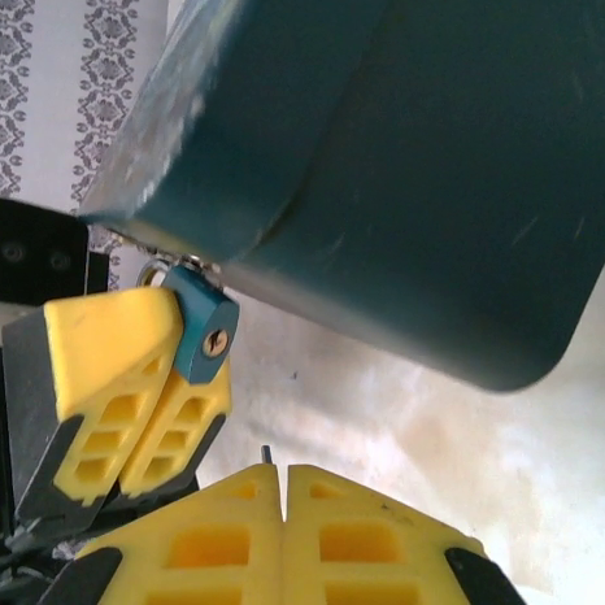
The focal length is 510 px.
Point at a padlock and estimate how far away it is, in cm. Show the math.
Pixel: (200, 322)
Endpoints: (197, 271), (212, 379)
Span in the image = √((212 - 197)² + (379 - 271)²) = 109 px
Physical span ≈ 3.0 cm
Depth = focal length · physical span / span in the image = 510 · 3.0 / 109 = 14.0 cm
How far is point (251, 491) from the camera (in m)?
0.08
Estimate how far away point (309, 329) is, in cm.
26.2
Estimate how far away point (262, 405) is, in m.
0.31
